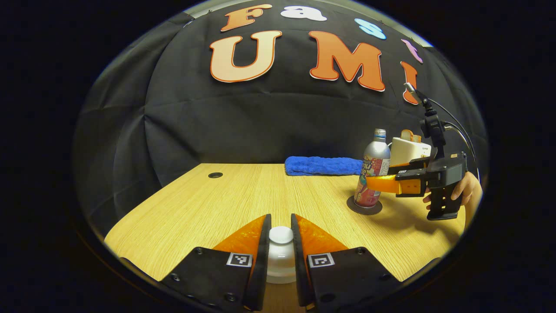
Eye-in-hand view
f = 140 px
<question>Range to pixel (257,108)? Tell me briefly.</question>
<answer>51.8 centimeters from the camera.</answer>
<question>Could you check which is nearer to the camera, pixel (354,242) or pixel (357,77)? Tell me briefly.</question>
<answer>Pixel (354,242), by the look of it.</answer>
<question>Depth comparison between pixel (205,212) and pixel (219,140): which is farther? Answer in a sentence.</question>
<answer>That's pixel (219,140).</answer>
